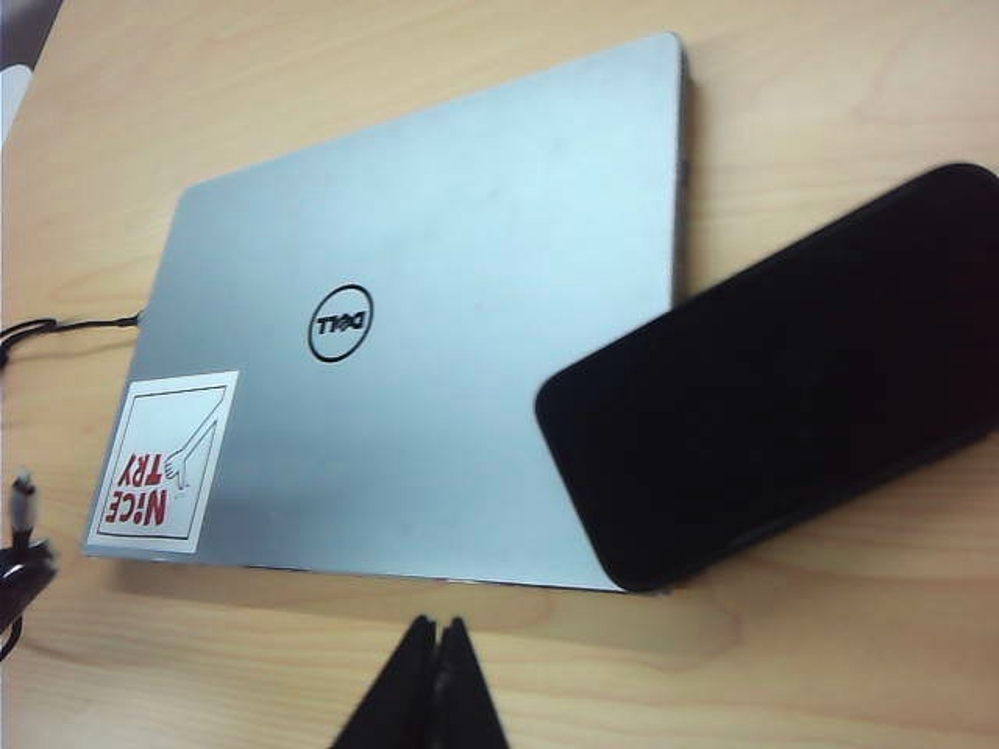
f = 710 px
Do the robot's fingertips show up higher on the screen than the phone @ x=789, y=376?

no

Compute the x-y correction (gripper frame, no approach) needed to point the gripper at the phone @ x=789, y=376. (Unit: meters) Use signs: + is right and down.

[0.094, 0.036]

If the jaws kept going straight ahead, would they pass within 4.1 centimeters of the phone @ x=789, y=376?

no

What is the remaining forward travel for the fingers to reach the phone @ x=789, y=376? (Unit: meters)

0.129

